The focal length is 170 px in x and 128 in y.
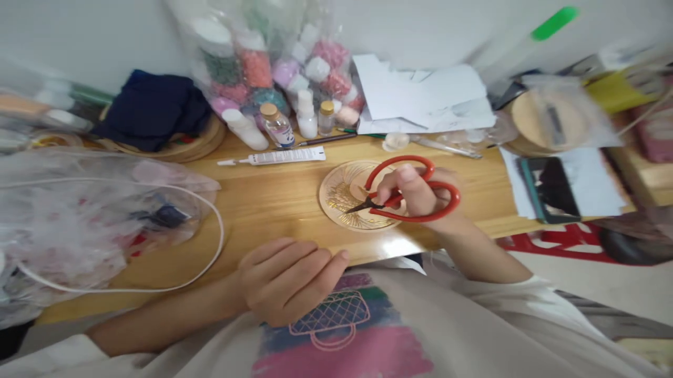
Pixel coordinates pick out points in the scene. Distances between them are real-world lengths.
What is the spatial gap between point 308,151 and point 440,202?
20.8 cm

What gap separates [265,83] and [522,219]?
18.94 inches

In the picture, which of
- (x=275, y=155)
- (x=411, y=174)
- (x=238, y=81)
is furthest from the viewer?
(x=275, y=155)

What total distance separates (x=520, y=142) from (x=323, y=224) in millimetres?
379

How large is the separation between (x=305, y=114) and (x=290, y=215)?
7.45 inches

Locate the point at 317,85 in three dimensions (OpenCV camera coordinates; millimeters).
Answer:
(-21, -174, 209)

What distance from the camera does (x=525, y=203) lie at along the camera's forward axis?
289mm

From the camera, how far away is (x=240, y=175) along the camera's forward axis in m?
0.260

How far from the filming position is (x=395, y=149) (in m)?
0.276

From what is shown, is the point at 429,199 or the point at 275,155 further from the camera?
the point at 275,155

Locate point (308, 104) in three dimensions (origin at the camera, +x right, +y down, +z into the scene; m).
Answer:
(-0.032, -0.137, 0.201)

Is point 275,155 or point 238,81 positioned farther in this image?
point 275,155

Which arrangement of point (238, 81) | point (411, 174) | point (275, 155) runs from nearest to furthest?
point (411, 174) < point (238, 81) < point (275, 155)

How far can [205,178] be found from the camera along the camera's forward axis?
0.241 meters

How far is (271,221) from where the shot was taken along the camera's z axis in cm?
24.7

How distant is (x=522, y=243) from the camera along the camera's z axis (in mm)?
863

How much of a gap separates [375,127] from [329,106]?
94 millimetres

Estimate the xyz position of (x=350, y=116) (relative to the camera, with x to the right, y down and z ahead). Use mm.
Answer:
(26, -155, 265)

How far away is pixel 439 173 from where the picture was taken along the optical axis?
133 millimetres

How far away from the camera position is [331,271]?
12.6 cm

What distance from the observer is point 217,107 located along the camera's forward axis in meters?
0.216

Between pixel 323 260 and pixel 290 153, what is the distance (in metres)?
0.206

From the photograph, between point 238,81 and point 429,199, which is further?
point 238,81
